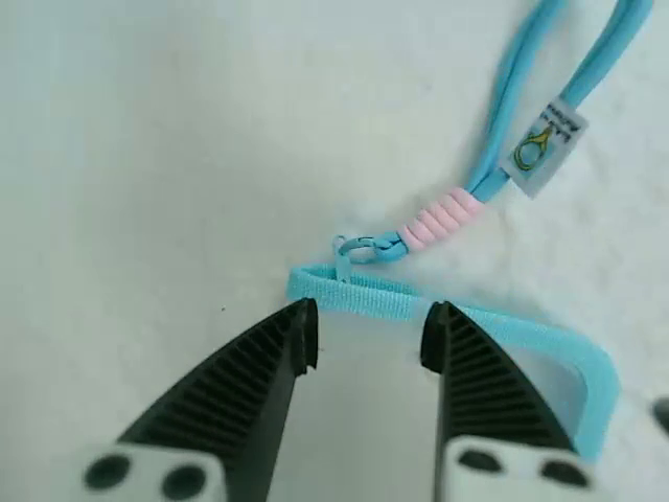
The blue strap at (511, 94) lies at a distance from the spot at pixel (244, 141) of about 115 mm.
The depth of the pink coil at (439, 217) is 191 mm.
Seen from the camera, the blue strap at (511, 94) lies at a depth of 178 mm.
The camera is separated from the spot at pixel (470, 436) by 83 mm.
